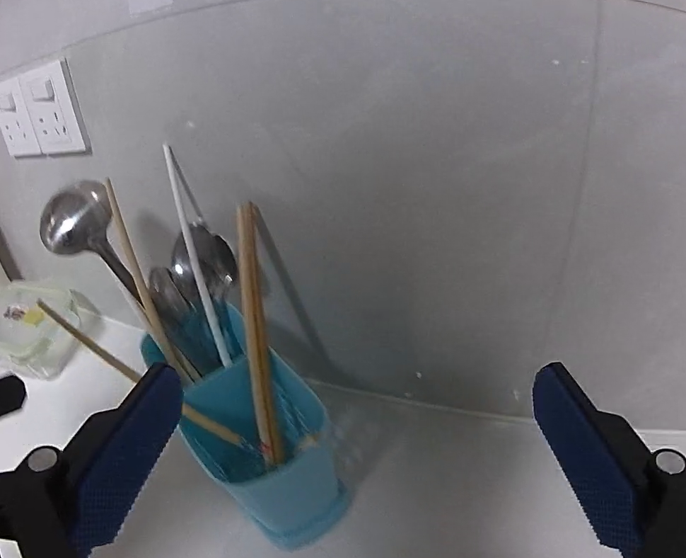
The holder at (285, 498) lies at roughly 239 millimetres from the camera.
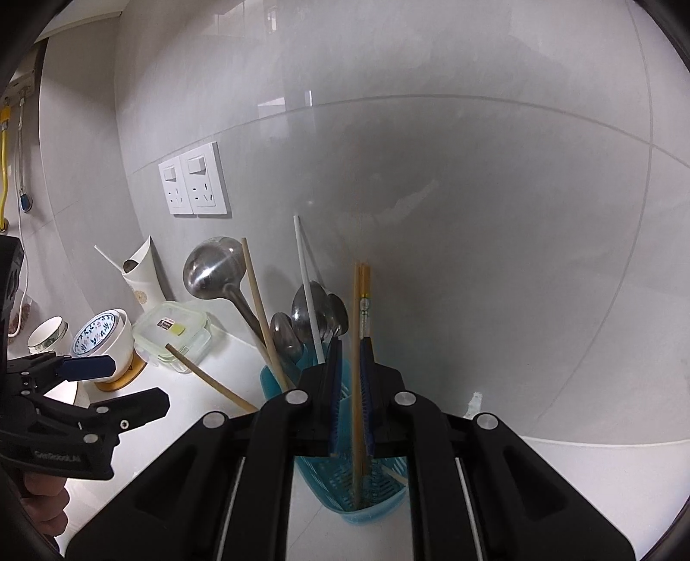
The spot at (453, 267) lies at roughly 188 millimetres from the camera.
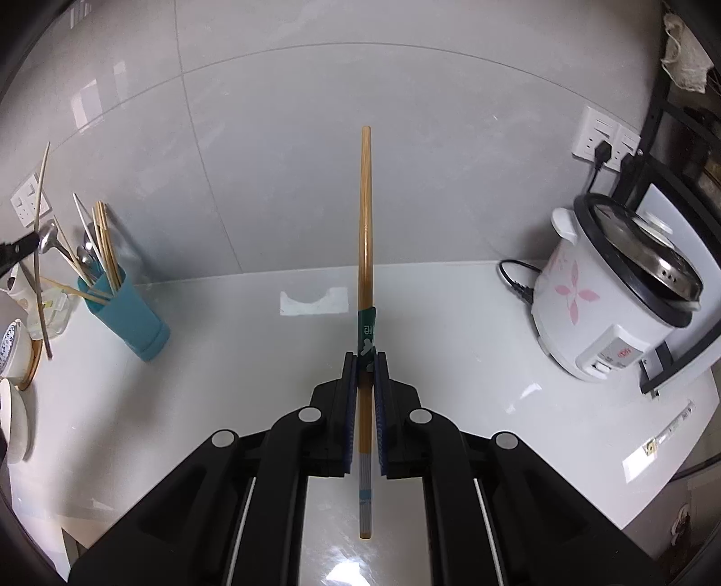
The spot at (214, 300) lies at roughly 410 millimetres from the camera.
